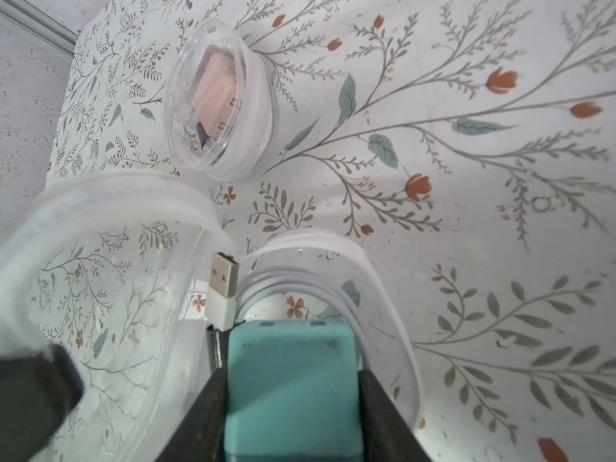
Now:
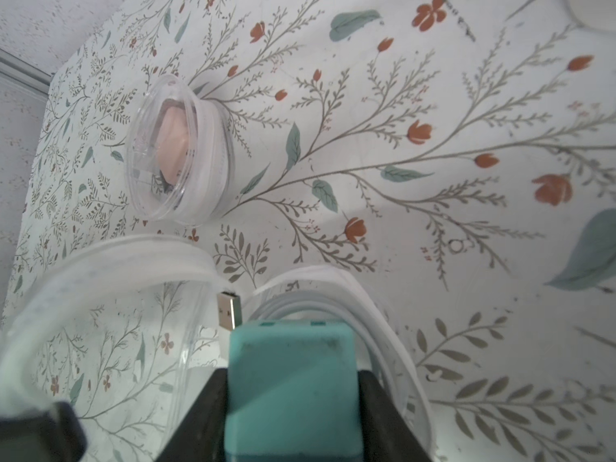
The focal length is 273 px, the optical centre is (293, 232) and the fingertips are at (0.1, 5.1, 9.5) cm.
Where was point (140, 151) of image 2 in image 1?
[178, 101]
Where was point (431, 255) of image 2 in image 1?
[510, 214]
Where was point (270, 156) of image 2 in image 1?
[320, 110]
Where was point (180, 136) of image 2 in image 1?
[225, 84]
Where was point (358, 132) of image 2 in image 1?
[426, 82]
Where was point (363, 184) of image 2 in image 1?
[429, 138]
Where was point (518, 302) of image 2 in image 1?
out of view
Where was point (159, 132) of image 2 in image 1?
[201, 80]
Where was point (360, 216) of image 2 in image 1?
[424, 172]
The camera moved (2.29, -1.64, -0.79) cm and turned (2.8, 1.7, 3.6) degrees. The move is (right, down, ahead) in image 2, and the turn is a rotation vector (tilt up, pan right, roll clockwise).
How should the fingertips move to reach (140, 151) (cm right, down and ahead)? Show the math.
Same point in image 1: (178, 101)
Lens distortion: small, but non-square pixels can throw off triangulation
Estimated depth ~ 21.3 cm
Right of the camera ~ -12.0 cm
Down from the camera ~ -5.9 cm
From the fingertips = (right, down, depth) - fingertips = (-12.0, -5.9, 21.3) - (0.1, 5.1, 9.5) = (-12.1, -11.0, 11.8) cm
Between the fingers? no
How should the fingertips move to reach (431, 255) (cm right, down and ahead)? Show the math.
Same point in image 1: (510, 214)
Lens distortion: small
With the camera's turn undone = (510, 214) rotated by (-2.8, -1.7, -3.6) degrees = (495, 215)
Parallax in x = 495 - 431 = 64 px
Pixels from centre = 495 - 293 = 202 px
Depth = (focal length * move right - pixels from centre * move ahead) / parallax = (273 * 2.29 - 202 * (-0.79)) / 64 = (625.17 - (-159.58)) / 64 = 784.75 / 64 = 12.3 cm
Right of the camera = (x - centre x) * depth / focal length = (431 - 293) * 12.3 / 273 = 6.2 cm
Down from the camera = (y - centre y) * depth / focal length = (255 - 232) * 12.3 / 273 = 1.0 cm
From the fingertips = (right, down, depth) - fingertips = (6.2, 1.0, 12.3) - (0.1, 5.1, 9.5) = (6.1, -4.1, 2.8) cm
Between the fingers? no
